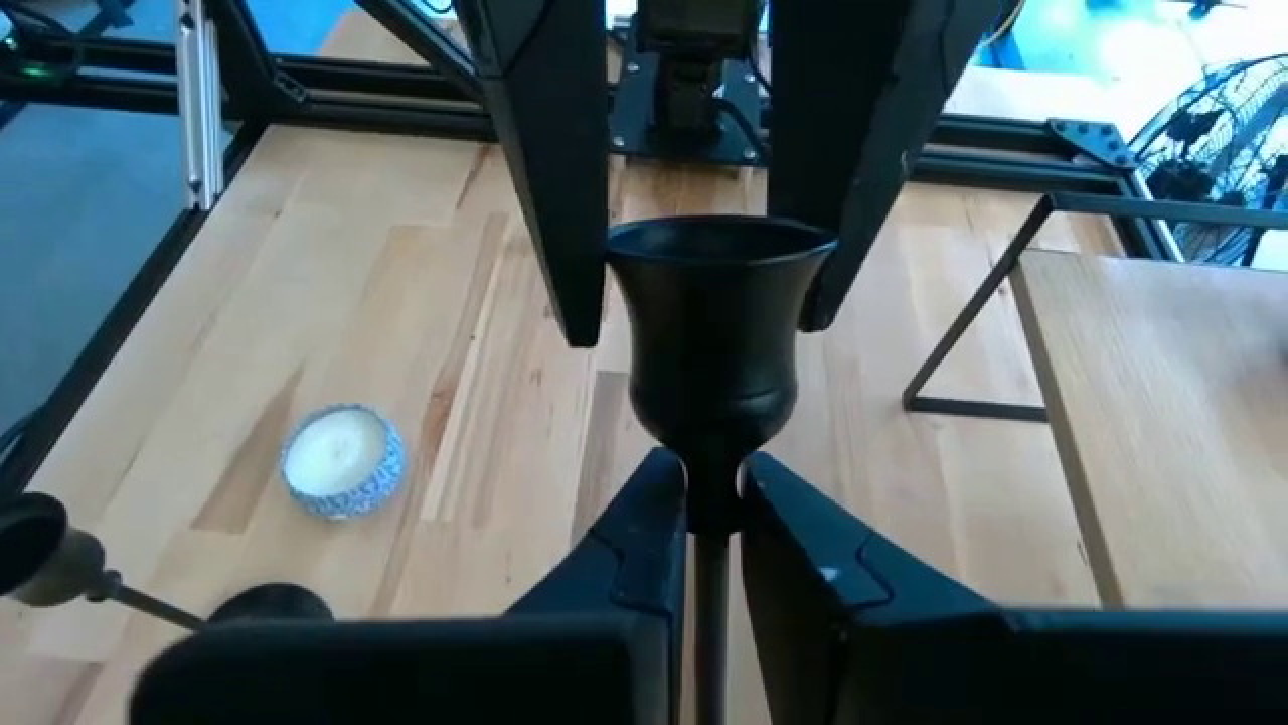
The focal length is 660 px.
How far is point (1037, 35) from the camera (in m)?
2.43
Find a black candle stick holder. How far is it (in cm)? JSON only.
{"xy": [55, 572], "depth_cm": 19.6}
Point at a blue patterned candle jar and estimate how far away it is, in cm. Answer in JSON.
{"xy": [343, 454], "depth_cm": 36.9}
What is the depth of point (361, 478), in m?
0.36
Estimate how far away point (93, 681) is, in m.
0.32
